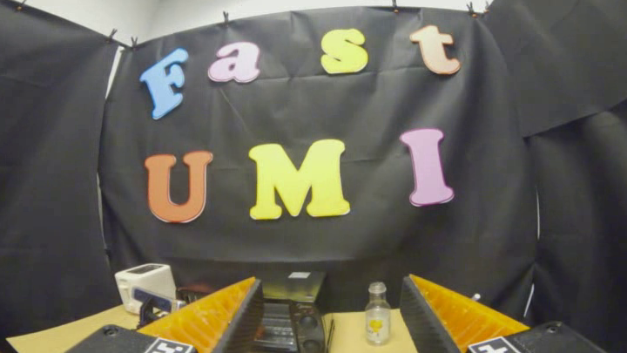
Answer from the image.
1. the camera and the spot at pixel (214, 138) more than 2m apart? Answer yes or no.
no
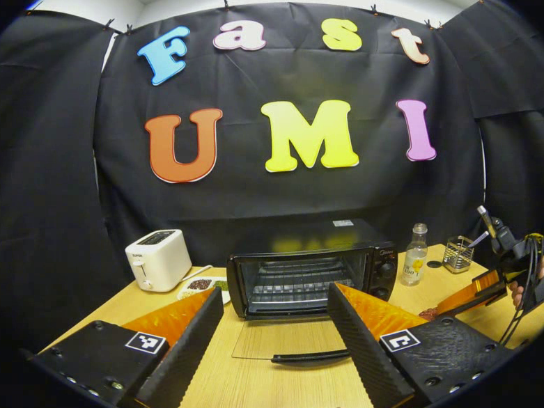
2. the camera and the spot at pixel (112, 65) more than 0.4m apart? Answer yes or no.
yes
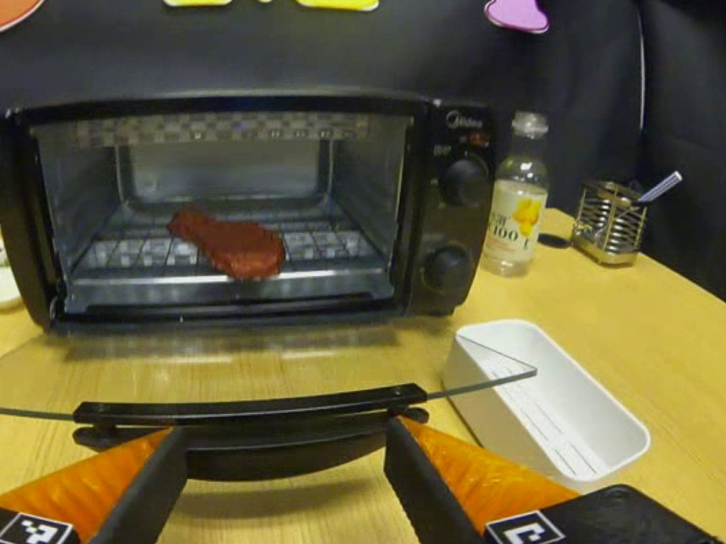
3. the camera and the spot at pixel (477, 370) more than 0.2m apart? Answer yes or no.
yes
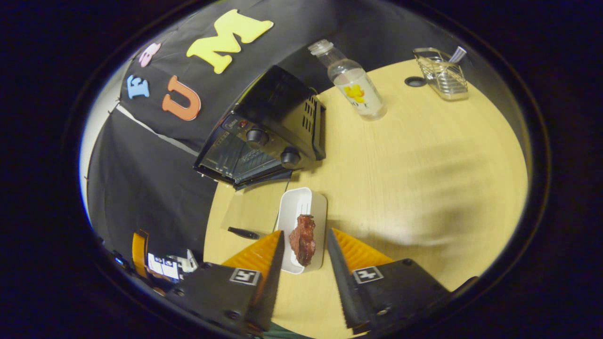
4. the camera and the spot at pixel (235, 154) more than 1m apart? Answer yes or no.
no
